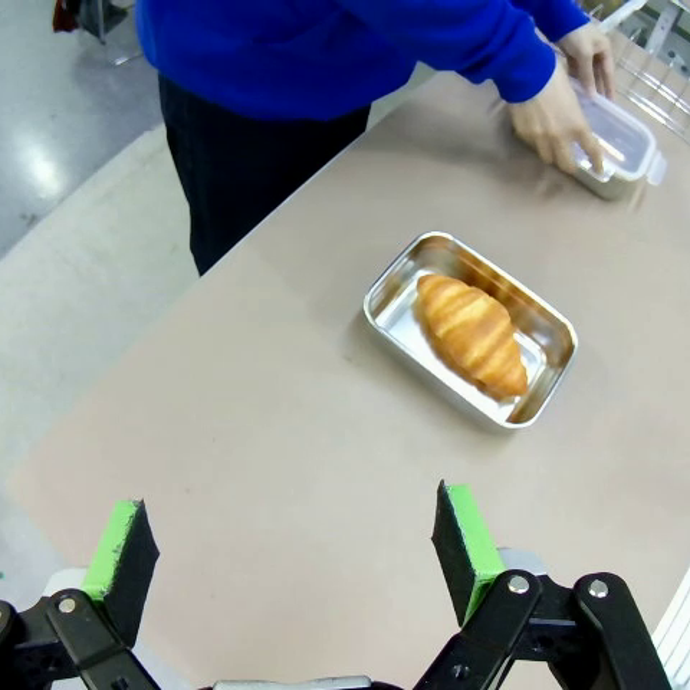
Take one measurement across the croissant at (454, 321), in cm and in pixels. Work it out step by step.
Real size ≈ 13.2 cm
Edge pixels: (416, 293), (527, 374)
Size in pixels = √((527 - 416)² + (374 - 293)²) = 137 px
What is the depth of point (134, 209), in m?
1.696
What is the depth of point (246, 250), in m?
0.540
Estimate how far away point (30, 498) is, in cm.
45.1
